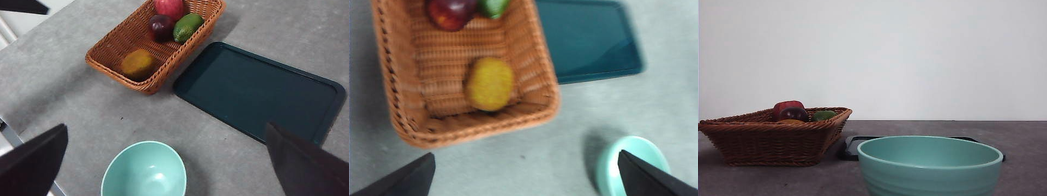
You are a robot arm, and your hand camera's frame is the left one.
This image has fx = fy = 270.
Looking at this frame, should the TCP go left to align with the dark teal tray at 257,92?
=> No
fingers to the bowl at 144,178 how far
A rough figure will do.
=> 13 inches
I'm aiming for the basket at 120,76: left or right from here?
=> Left
How far forward until the jaws are level with the dark teal tray at 257,92? A rough figure will do.
=> 13 inches
